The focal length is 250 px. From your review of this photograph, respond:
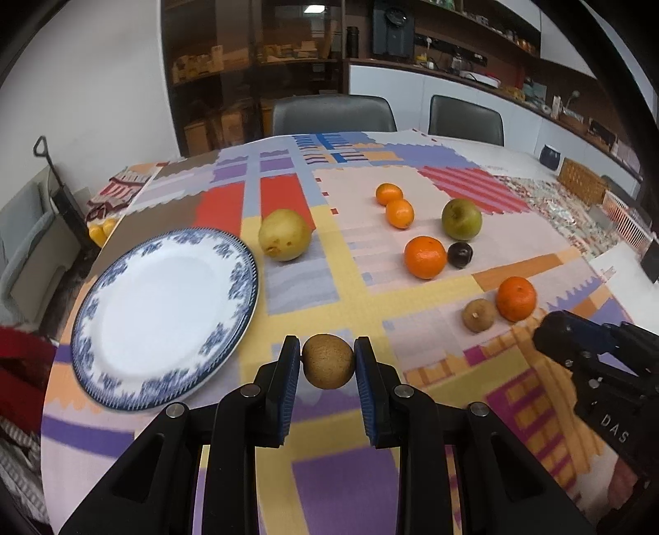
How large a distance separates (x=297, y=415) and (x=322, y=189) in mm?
292

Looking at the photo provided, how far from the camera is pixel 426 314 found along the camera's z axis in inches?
7.70

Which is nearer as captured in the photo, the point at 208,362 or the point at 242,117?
the point at 208,362

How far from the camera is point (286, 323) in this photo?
7.55 inches

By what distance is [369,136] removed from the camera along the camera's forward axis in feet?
1.867

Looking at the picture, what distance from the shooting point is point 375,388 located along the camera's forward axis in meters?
0.082

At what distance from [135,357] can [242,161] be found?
41.3 cm

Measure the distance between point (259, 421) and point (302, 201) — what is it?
0.293m

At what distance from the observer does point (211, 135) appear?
1050mm

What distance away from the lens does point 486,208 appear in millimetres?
324

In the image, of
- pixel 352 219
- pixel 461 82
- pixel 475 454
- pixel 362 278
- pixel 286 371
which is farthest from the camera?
pixel 461 82

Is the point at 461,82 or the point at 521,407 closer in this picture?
the point at 521,407

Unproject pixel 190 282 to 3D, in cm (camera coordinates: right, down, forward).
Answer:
(-13.0, 0.2, 21.7)

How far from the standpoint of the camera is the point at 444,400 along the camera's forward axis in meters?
0.145

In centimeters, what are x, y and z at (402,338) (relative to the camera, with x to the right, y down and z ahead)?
(5.7, 4.4, 18.1)

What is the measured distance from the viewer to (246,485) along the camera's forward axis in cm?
4.1

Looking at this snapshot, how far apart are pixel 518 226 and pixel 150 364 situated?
472mm

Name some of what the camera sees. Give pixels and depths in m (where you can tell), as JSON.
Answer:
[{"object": "small brown round fruit", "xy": [328, 361], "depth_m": 0.106}, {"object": "green pear", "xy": [461, 219], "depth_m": 0.237}, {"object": "yellow pear", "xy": [284, 240], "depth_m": 0.211}, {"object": "red cloth", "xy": [20, 370]}, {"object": "wicker basket", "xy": [583, 181]}, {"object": "dark pot", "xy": [550, 155]}]
